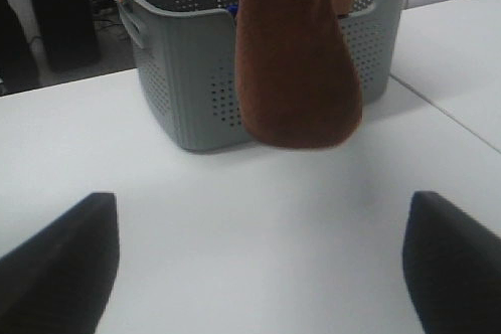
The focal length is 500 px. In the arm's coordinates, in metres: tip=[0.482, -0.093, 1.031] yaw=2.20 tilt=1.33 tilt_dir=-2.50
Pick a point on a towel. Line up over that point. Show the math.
Towel: pixel (289, 64)
Spot straight below the gripper: below the picture
Offset right in the picture ≈ 0.017 m
Offset up in the picture ≈ 0.185 m
Picture right, in the arm's axes = (cos(yaw), sin(yaw)) = (cos(2.20), sin(2.20)) = (-0.589, 0.808)
Picture up, in the arm's axes = (-sin(yaw), cos(yaw)) = (-0.808, -0.589)
Move = offset right × picture right + offset up × picture up = 0.017 × (-0.589, 0.808) + 0.185 × (-0.808, -0.589) = (-0.159, -0.095) m
Goal = tip + move = (0.482, -0.093) + (-0.159, -0.095) = (0.323, -0.188) m
Distance to move = √((-0.159)² + (-0.095)²) = 0.185 m
Already lined up (within 0.02 m)? 0.185 ≥ 0.02, so no
